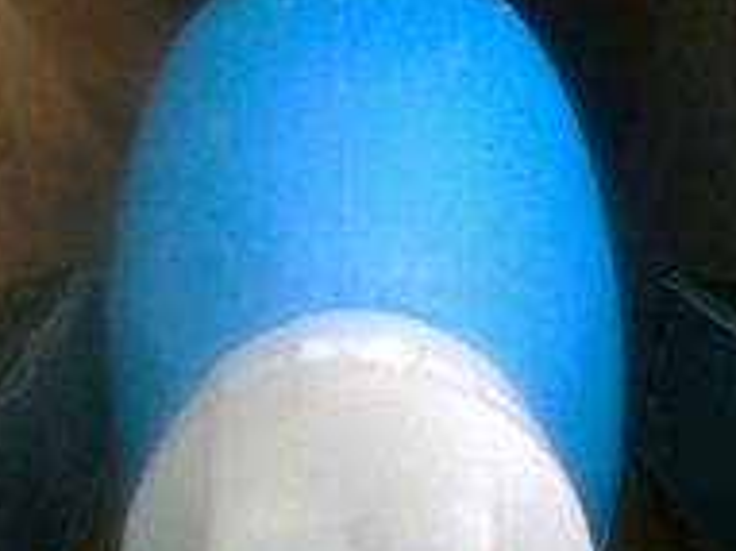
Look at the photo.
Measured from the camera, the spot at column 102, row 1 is 14.6 centimetres away.
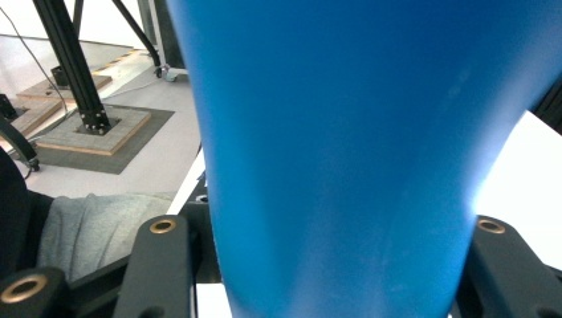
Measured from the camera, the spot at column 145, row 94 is 193.7 centimetres away.
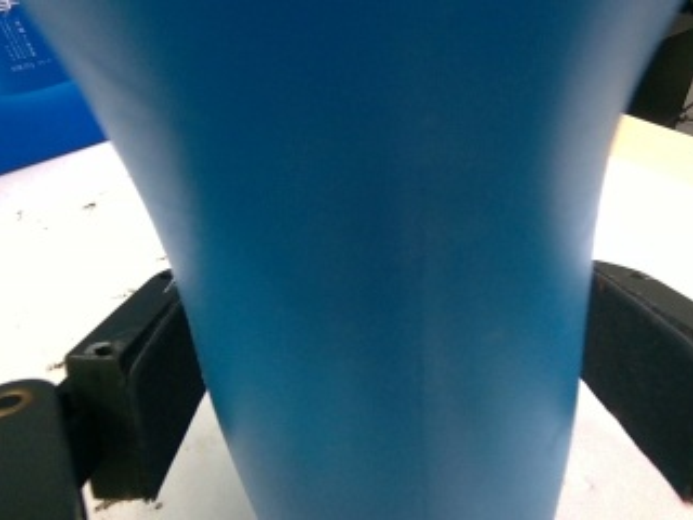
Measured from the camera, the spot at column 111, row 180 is 28.9 centimetres away.
